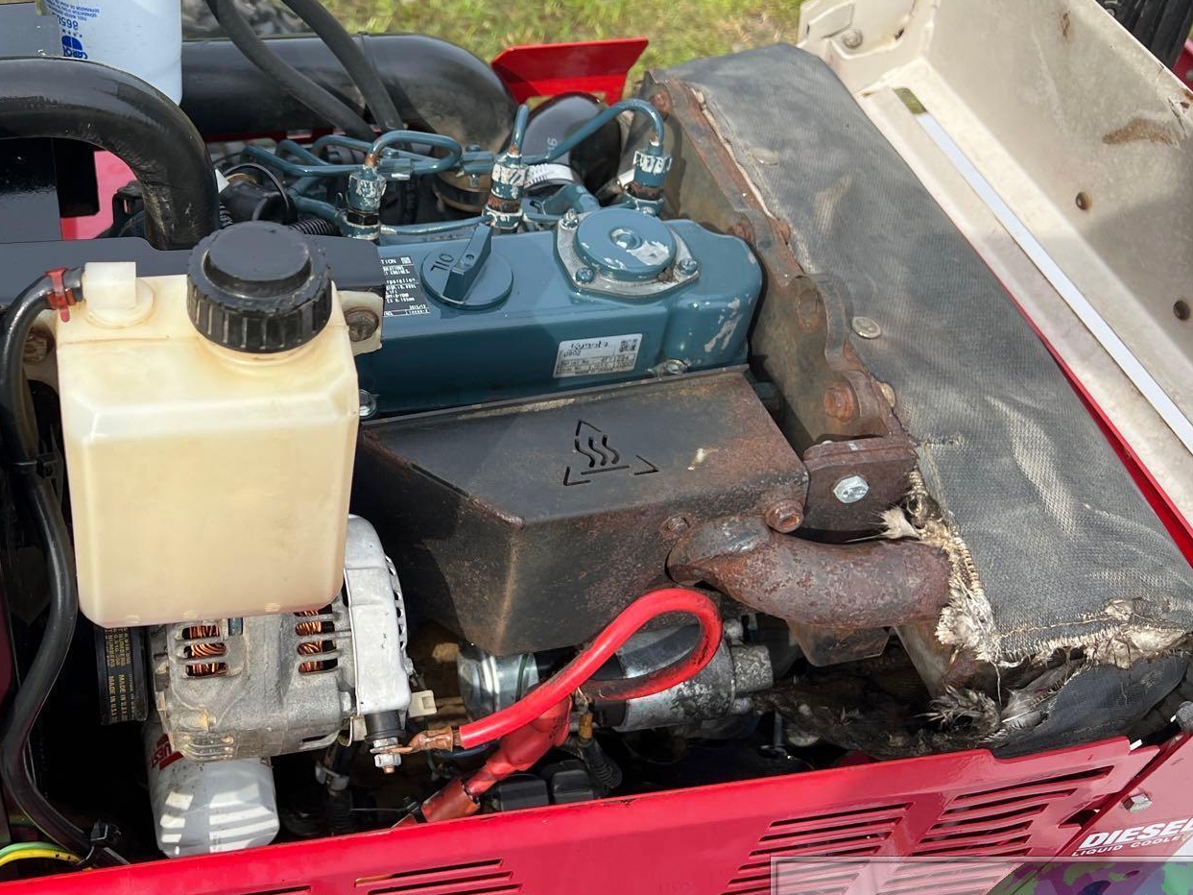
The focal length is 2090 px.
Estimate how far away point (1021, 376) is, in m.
1.106
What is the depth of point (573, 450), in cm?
105.8
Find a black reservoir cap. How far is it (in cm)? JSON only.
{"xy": [257, 287], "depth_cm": 86.2}
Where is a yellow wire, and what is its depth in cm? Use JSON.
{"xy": [11, 858], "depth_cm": 103.0}
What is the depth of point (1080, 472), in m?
1.069
